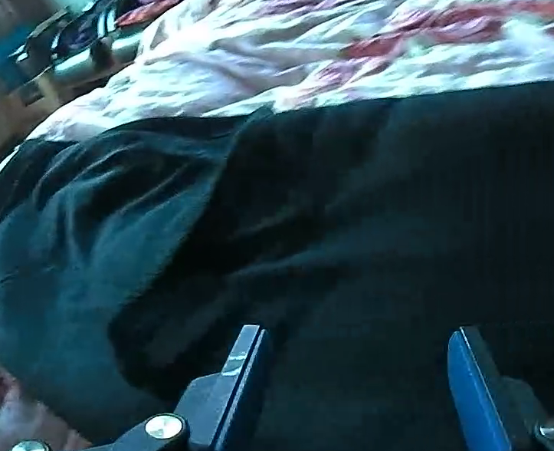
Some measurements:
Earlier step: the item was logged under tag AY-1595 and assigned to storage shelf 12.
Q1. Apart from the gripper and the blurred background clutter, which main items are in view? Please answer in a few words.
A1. Dark garment, patterned bedding

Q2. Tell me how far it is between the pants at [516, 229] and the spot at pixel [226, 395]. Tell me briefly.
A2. They're about 10.3 centimeters apart.

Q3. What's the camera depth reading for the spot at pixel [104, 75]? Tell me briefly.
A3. Approximately 217.4 centimeters.

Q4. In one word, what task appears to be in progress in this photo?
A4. Folding

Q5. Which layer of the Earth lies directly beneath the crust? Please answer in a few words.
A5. The mantle

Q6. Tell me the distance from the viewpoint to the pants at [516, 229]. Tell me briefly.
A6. Somewhere near 13.7 centimeters.

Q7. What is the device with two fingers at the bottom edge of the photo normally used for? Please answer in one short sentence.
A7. It is normally used for grasping and moving objects.

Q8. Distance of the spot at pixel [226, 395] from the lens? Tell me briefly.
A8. Looks like 9.1 centimeters.

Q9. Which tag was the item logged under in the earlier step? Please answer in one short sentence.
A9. The item was logged under tag AY-1595.

